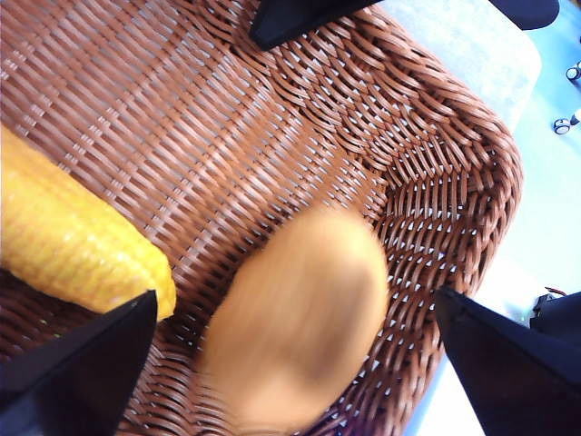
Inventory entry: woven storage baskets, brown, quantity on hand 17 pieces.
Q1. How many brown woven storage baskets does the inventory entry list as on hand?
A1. The entry lists 17 pieces on hand.

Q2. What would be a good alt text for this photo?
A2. A yellow ear of corn and a smooth tan potato-like item lie in a brown woven basket, with dark gripper parts at the edges.

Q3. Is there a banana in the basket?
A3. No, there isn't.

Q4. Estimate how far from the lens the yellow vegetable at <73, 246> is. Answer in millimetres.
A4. around 189 mm

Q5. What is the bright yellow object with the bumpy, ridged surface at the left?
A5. It looks like an ear of corn, possibly a toy one.

